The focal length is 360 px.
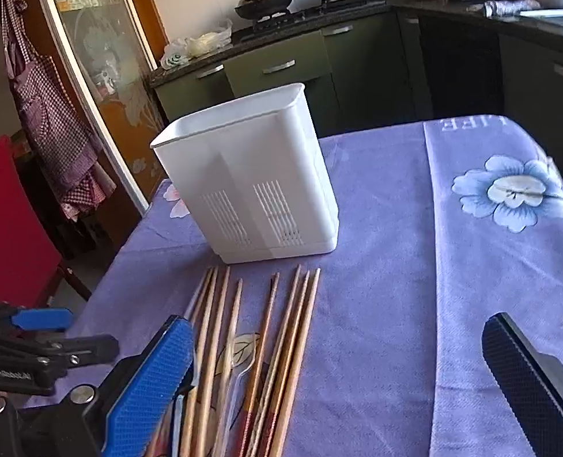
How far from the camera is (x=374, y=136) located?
0.512m

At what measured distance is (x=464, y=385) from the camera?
199mm

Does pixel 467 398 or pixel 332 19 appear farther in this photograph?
pixel 332 19

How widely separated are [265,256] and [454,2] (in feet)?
4.418

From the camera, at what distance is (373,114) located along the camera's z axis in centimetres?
177.9

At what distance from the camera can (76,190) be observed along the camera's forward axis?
4.372ft

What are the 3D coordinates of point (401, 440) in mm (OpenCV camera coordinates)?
(72, 138, 189)

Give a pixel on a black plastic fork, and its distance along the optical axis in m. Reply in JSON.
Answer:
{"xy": [172, 453], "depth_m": 0.231}

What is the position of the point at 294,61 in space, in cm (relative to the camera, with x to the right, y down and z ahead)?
(4.0, -76.3, 150.5)

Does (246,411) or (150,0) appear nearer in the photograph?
(246,411)

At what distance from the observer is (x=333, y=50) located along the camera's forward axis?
155.8cm

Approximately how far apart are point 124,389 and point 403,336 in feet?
0.722

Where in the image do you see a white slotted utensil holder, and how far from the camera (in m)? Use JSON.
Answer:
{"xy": [250, 177], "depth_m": 0.304}

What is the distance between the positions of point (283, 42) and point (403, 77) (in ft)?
2.134

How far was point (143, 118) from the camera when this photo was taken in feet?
5.138

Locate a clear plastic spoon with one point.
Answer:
[235, 379]

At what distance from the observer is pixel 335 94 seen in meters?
1.705

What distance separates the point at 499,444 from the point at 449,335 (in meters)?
0.094

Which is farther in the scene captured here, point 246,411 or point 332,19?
point 332,19

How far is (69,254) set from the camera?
2.352 metres

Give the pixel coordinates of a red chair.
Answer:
[8,223]
